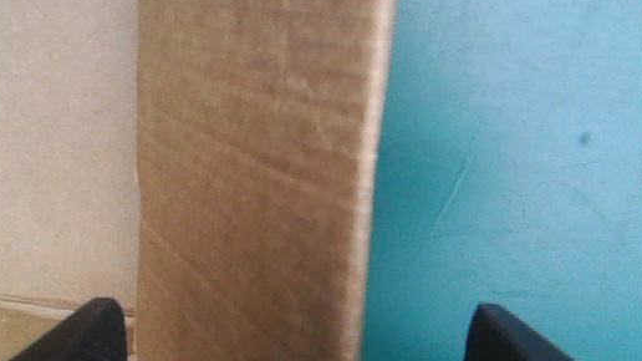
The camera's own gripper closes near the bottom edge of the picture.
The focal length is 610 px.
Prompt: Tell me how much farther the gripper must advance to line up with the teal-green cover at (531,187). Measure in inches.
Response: ~3.2 in

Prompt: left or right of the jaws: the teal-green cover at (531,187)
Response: right

